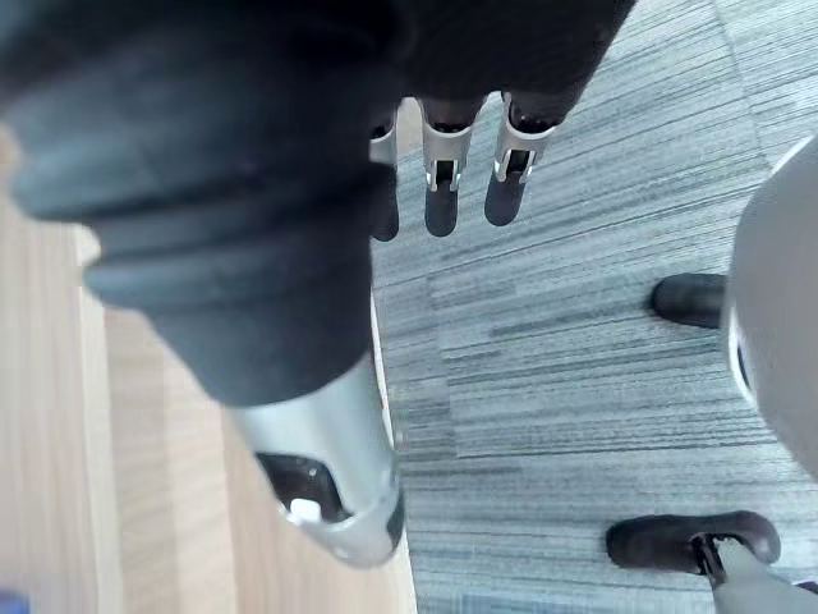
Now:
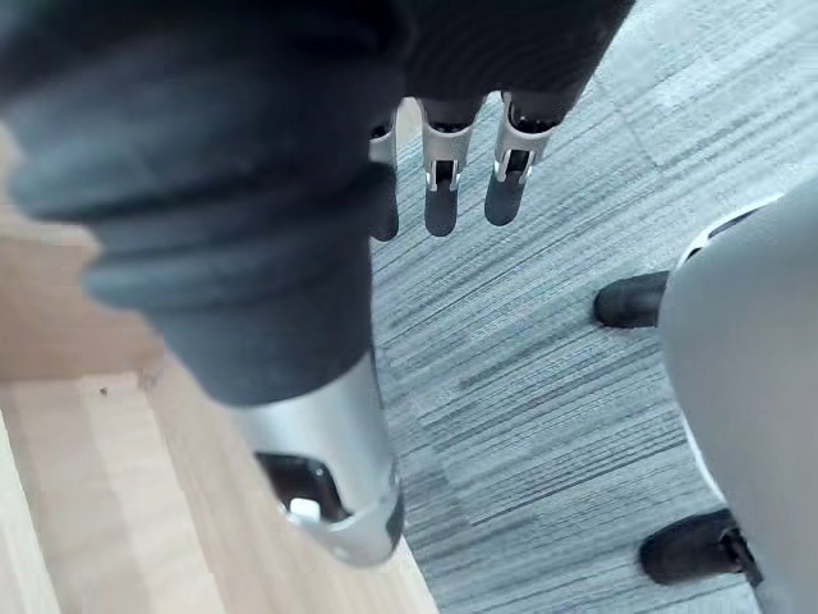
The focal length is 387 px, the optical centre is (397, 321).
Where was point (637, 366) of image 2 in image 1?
[674, 362]
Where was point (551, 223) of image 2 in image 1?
[637, 197]
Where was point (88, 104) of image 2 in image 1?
on the gripper
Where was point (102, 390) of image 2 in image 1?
hidden
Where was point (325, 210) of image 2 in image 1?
on the gripper
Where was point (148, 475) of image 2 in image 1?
hidden
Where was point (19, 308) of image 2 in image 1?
hidden
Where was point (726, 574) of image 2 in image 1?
[685, 576]
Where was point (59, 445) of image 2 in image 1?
hidden
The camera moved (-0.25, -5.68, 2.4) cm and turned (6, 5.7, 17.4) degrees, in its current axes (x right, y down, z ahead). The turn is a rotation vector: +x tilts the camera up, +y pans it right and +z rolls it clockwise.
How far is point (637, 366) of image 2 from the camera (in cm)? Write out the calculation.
Same point in image 1: (674, 362)
Lens distortion: small
Without the rotation = (674, 362) rotated by (-6, -5.7, -17.4) degrees = (627, 324)
Disparity in y = 324 - 366 = -42 px
Pixels from centre = 324 - 321 = 3 px
Depth = (focal length · move down - pixels from centre · move ahead) / disparity = (387 · (-5.68) - 3 · 2.4) / (-42) = (-2198.16 - 7.2) / (-42) = -2205.36 / (-42) = 52.5 cm
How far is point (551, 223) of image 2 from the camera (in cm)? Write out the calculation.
Same point in image 1: (637, 197)
Lens distortion: small
Without the rotation = (637, 197) rotated by (-6, -5.7, -17.4) degrees = (543, 190)
Disparity in y = 190 - 223 = -33 px
Pixels from centre = 190 - 321 = -131 px
Depth = (focal length · move down - pixels from centre · move ahead) / disparity = (387 · (-5.68) - (-131) · 2.4) / (-33) = (-2198.16 - (-314.4)) / (-33) = -1883.76 / (-33) = 57.1 cm
